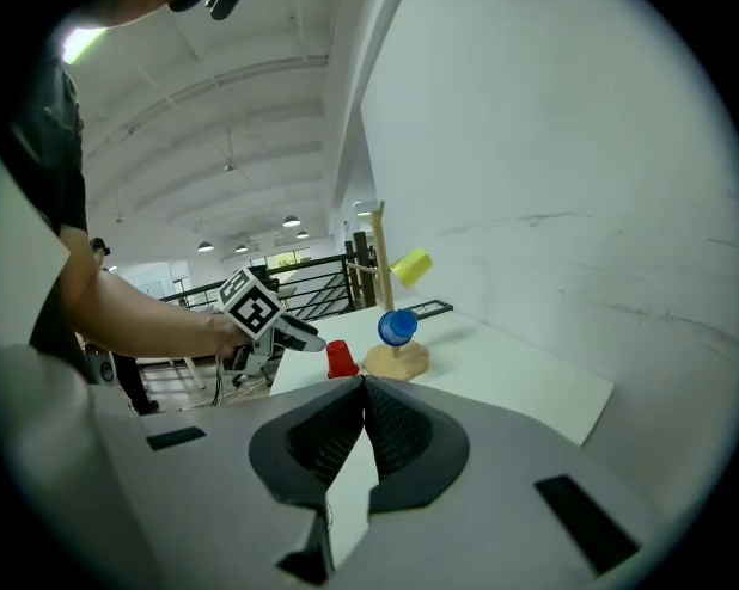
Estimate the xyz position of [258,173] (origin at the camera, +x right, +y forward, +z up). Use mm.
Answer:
(-2645, 3380, 2898)

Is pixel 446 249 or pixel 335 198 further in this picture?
pixel 335 198

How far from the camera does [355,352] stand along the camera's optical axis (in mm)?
489

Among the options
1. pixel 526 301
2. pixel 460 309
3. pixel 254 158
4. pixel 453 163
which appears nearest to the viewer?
pixel 526 301

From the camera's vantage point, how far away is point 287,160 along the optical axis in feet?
10.734

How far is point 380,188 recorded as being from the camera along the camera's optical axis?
1045 millimetres

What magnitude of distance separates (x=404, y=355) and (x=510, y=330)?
0.293 meters

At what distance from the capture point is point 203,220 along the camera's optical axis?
3.791m

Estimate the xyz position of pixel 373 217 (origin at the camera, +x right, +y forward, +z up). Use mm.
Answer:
(9, 340, 153)

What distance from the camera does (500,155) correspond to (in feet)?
0.971

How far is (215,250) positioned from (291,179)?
3018 mm

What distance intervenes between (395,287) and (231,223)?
17.469 ft

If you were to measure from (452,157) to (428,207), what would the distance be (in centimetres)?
21.8

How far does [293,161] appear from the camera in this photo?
3.363 m

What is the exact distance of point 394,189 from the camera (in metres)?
0.883

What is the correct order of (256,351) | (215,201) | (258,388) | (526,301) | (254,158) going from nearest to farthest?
1. (256,351)
2. (526,301)
3. (258,388)
4. (254,158)
5. (215,201)

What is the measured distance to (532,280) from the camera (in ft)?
1.052

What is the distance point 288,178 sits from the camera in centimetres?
389.5

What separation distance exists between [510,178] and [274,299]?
53.1 cm

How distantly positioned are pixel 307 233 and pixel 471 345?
16.328 feet

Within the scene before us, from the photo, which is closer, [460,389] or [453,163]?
[460,389]

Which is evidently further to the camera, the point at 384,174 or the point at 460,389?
the point at 384,174

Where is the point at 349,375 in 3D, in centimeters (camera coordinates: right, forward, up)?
(-4.4, 38.4, -18.1)
